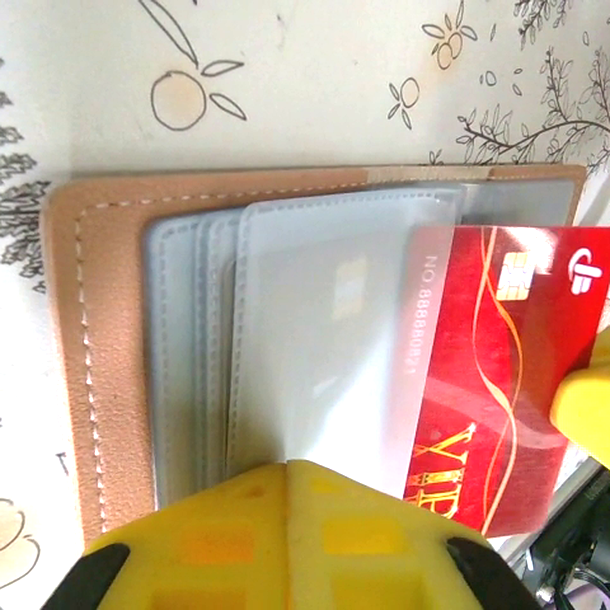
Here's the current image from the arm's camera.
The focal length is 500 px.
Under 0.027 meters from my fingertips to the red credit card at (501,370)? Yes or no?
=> no
